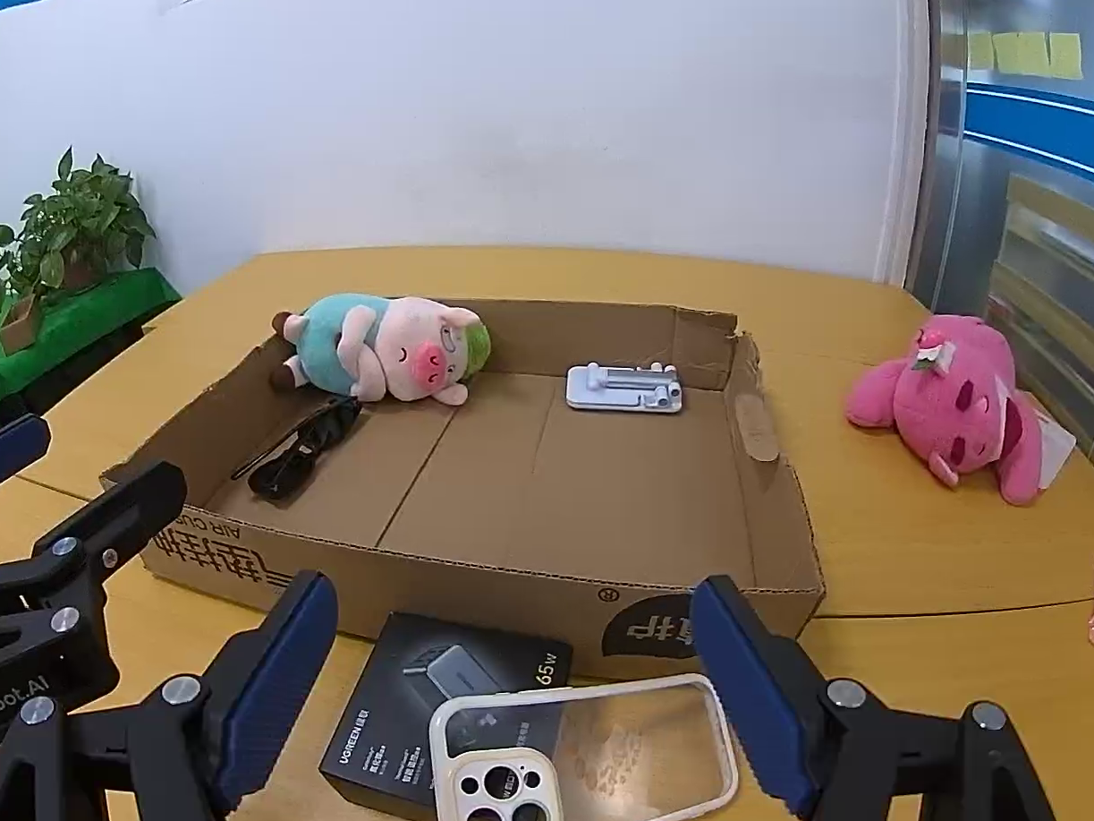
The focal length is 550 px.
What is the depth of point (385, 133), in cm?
92.9
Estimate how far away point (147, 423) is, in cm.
52.9
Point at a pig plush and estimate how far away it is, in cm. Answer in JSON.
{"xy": [390, 342], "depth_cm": 48.5}
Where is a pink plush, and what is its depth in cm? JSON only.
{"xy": [956, 401], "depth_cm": 36.5}
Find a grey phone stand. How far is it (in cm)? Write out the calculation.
Location: (627, 389)
Opposite edges: (565, 384), (682, 389)
Apparent size = sqrt((682 - 565)**2 + (389 - 384)**2) = 117 px
True size ~ 11.0 cm
Distance = focal length * true size / apparent size = 550 * 11.0 / 117 = 51.7 cm
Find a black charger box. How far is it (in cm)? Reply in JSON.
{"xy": [411, 702], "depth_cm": 23.4}
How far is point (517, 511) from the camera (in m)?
0.40
